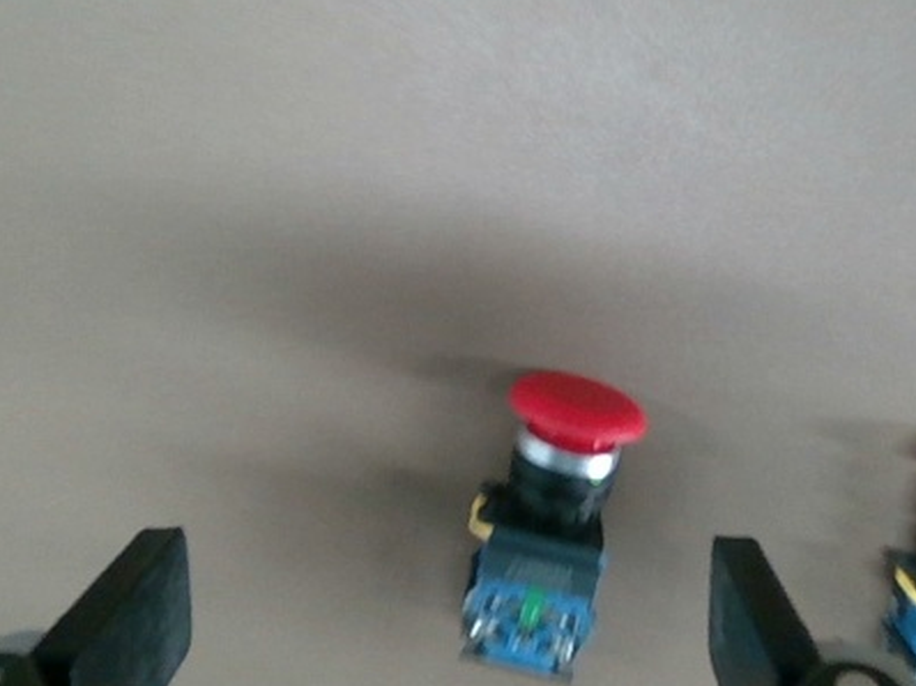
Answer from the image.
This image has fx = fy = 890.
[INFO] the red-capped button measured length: 0.039 m.
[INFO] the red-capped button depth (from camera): 0.247 m.
